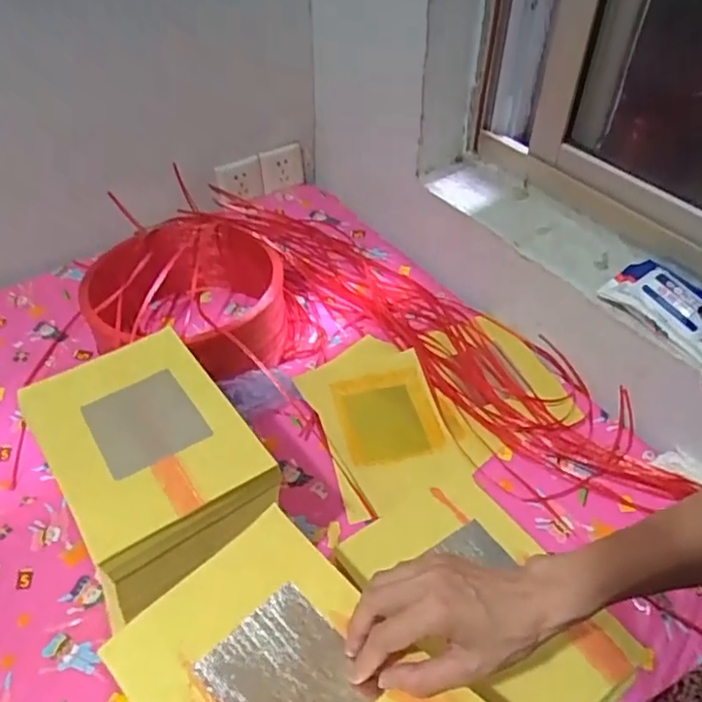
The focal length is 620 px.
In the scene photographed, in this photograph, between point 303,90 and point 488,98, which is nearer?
point 488,98

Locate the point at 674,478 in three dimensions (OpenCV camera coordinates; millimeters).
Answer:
(371, 146, 711)

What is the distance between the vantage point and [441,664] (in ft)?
1.332

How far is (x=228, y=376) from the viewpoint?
77.9 cm

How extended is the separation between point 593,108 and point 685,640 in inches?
23.55

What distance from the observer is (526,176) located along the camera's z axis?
0.906 metres

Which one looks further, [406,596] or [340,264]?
[340,264]

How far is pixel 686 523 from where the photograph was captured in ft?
1.353

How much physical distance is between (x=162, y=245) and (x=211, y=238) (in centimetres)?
7.8

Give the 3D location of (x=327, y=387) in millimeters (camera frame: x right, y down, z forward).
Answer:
(-32, 49, 841)

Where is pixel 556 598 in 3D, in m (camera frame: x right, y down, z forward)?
(0.135, 0.163, 0.408)

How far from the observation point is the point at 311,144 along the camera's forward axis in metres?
1.217

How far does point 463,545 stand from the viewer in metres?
0.585

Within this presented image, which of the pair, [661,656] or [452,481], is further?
[452,481]

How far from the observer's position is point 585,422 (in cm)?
77.4

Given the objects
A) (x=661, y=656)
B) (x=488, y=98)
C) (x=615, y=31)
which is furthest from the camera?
(x=488, y=98)

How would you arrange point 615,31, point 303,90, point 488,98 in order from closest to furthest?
1. point 615,31
2. point 488,98
3. point 303,90

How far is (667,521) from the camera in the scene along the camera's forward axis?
0.420m

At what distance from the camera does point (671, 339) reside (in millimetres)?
692

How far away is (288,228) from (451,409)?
496mm

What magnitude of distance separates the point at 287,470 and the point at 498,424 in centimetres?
27.1

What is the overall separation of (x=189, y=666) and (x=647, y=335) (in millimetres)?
585

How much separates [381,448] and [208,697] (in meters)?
0.394
